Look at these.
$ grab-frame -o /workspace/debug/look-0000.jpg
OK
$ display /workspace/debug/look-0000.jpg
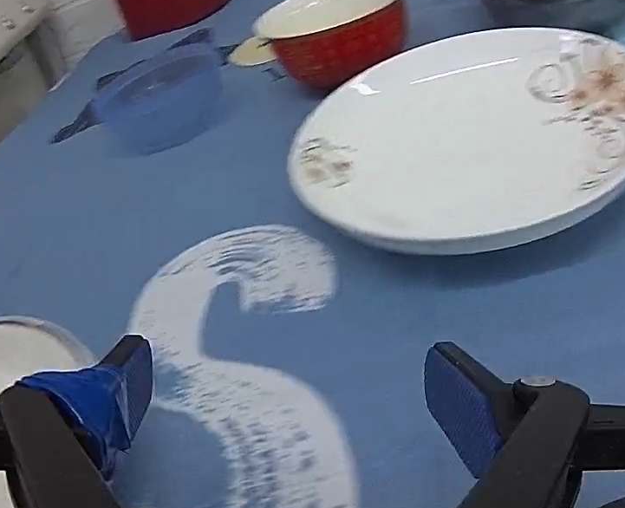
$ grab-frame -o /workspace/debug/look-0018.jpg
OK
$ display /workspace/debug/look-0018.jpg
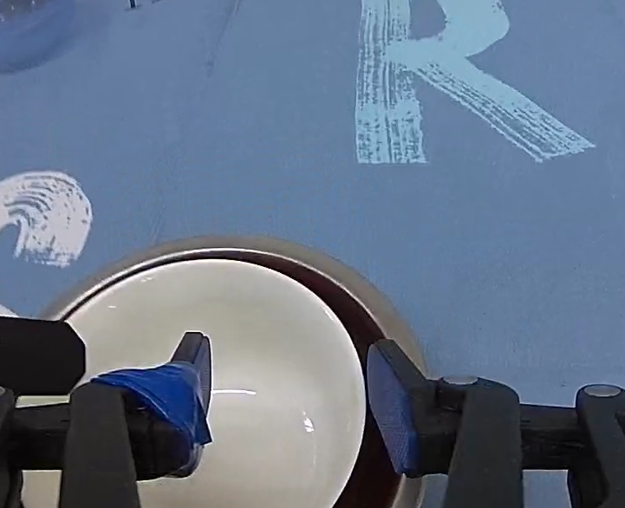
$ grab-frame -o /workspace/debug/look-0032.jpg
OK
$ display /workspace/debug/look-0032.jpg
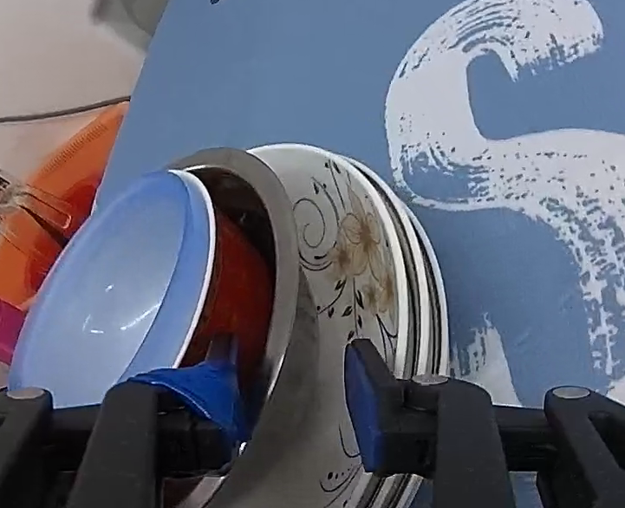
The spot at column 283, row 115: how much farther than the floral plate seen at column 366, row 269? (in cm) 14.6 cm.
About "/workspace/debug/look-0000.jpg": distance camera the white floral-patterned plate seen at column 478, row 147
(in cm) 31.8 cm.
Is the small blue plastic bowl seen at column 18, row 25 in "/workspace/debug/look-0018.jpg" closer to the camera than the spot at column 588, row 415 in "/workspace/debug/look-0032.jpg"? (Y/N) N.
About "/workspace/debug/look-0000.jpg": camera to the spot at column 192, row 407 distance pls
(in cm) 25.3 cm.
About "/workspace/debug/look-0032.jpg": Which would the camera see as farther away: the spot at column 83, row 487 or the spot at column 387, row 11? The spot at column 387, row 11.
